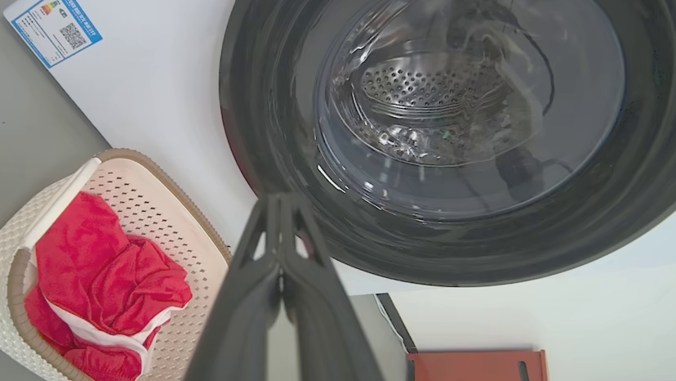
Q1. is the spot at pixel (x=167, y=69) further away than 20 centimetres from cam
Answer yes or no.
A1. yes

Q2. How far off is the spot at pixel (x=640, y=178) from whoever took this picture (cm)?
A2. Around 42.3 centimetres.

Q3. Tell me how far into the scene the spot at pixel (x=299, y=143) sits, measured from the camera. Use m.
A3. I'd say 0.469 metres.

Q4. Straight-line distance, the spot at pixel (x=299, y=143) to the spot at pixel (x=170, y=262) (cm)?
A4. Roughly 26.2 centimetres.

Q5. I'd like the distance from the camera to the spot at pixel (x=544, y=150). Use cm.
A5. The spot at pixel (x=544, y=150) sits about 46.9 centimetres away.

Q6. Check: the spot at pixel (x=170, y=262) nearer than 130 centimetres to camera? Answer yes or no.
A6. yes

